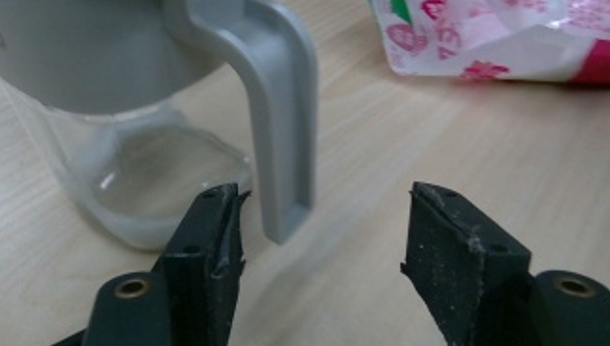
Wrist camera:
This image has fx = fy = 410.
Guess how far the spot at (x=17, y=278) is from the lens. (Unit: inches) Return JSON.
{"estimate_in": 5.8}

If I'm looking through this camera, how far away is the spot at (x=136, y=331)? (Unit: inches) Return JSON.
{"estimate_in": 2.2}

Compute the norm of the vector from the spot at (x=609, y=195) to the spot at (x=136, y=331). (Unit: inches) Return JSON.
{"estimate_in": 8.6}

